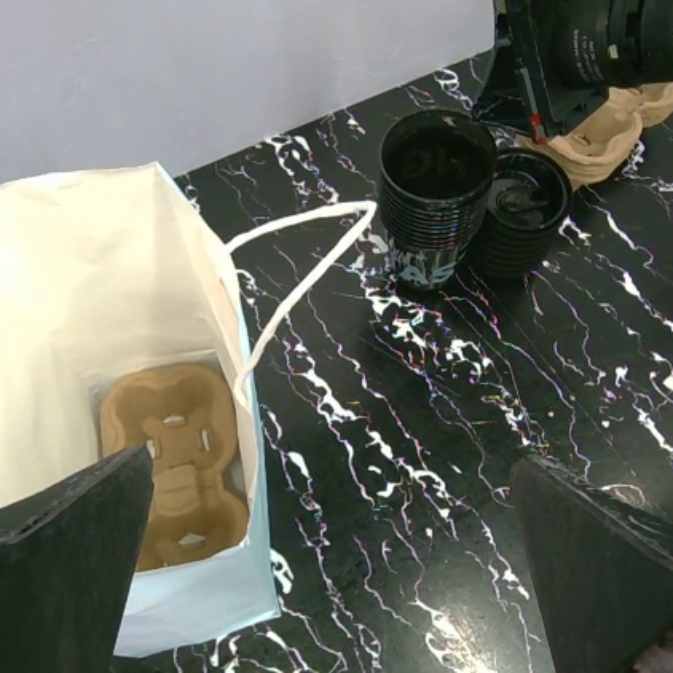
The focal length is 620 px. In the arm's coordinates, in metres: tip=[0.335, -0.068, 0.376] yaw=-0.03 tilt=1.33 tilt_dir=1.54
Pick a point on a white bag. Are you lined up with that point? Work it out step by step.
White bag: at (72, 283)
Going straight down, the gripper lands at: (328, 625)
Error right in the image: about -0.162 m
Error up in the image: about 0.178 m
Image right, in the arm's axes = (cos(yaw), sin(yaw)) = (cos(-0.03), sin(-0.03)) = (1.000, -0.030)
Image up, in the arm's axes = (-sin(yaw), cos(yaw)) = (0.030, 1.000)
Move = error right * image right + error up * image up = -0.162 * (1.000, -0.030) + 0.178 * (0.030, 1.000) = (-0.157, 0.183) m
Goal = tip + move = (0.335, -0.068) + (-0.157, 0.183) = (0.178, 0.115) m
Distance to move = sqrt((-0.157)^2 + 0.183^2) = 0.241 m
Lined up (within 0.02 m)? 0.241 >= 0.02, so no
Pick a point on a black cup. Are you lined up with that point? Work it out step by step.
Black cup: at (440, 155)
Going straight down, the gripper lands at: (328, 625)
Error right in the image: about 0.086 m
Error up in the image: about 0.352 m
Image right, in the arm's axes = (cos(yaw), sin(yaw)) = (cos(-0.03), sin(-0.03)) = (1.000, -0.030)
Image up, in the arm's axes = (-sin(yaw), cos(yaw)) = (0.030, 1.000)
Move = error right * image right + error up * image up = 0.086 * (1.000, -0.030) + 0.352 * (0.030, 1.000) = (0.097, 0.349) m
Goal = tip + move = (0.335, -0.068) + (0.097, 0.349) = (0.432, 0.281) m
Distance to move = sqrt(0.097^2 + 0.349^2) = 0.362 m
Lined up (within 0.02 m)? 0.362 >= 0.02, so no
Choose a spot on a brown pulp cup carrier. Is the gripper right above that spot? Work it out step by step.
Brown pulp cup carrier: at (174, 407)
Going straight down, the gripper lands at: (328, 625)
Error right in the image: about -0.134 m
Error up in the image: about 0.171 m
Image right, in the arm's axes = (cos(yaw), sin(yaw)) = (cos(-0.03), sin(-0.03)) = (1.000, -0.030)
Image up, in the arm's axes = (-sin(yaw), cos(yaw)) = (0.030, 1.000)
Move = error right * image right + error up * image up = -0.134 * (1.000, -0.030) + 0.171 * (0.030, 1.000) = (-0.129, 0.175) m
Goal = tip + move = (0.335, -0.068) + (-0.129, 0.175) = (0.206, 0.107) m
Distance to move = sqrt((-0.129)^2 + 0.175^2) = 0.217 m
Lined up (within 0.02 m)? 0.217 >= 0.02, so no
